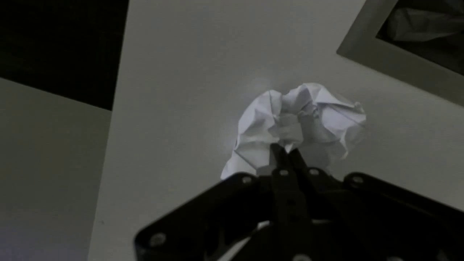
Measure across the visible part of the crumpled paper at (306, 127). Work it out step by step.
Physical size ≈ 8.0 cm
Edges: (237, 133), (365, 122)
Size in pixels = √((365 - 237)² + (133 - 122)²) = 128 px
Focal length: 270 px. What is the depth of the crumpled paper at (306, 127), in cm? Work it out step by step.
Depth = focal length × physical size / size in pixels = 270 × 8.0 / 128 = 16.9 cm
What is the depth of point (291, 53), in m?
0.172
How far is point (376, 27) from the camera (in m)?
0.164
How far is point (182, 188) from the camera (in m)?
0.229
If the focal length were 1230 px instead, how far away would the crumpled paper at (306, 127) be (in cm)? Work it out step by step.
Depth = focal length × physical size / size in pixels = 1230 × 8.0 / 128 = 76.9 cm
